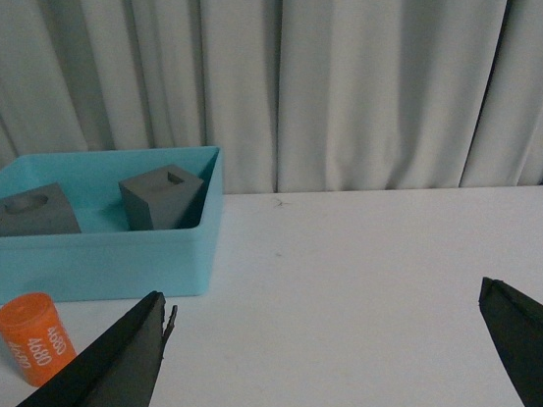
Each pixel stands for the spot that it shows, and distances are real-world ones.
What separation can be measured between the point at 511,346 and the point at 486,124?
653mm

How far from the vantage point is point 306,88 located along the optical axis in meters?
0.59

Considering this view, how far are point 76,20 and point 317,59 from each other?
1.157 ft

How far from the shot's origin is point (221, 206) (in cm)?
65.7

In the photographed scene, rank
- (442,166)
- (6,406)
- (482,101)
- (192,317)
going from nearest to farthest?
(6,406) → (192,317) → (482,101) → (442,166)

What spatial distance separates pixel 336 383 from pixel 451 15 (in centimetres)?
50.8

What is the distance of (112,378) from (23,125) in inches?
27.09

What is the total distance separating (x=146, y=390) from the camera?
0.289 feet

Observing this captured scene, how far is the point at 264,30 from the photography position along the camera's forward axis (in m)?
0.56

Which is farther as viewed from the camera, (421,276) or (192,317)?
(421,276)

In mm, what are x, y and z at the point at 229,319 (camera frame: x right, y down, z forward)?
(-50, 136, 459)

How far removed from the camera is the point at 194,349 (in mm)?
421

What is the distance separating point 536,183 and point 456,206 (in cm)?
19.7

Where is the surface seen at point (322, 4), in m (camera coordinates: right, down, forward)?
(0.069, -0.269, 0.526)

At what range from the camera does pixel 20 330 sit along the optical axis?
1.150ft

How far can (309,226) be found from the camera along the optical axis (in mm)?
631

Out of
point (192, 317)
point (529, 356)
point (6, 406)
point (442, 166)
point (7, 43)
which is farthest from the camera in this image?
point (442, 166)

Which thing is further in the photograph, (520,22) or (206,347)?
(520,22)

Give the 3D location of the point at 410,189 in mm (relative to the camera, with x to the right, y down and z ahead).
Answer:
(262, -26, 733)

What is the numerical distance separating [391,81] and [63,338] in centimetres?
56.3

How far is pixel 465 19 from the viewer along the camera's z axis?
0.55m

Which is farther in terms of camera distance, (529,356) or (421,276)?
(421,276)

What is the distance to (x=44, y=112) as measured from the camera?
24.56 inches
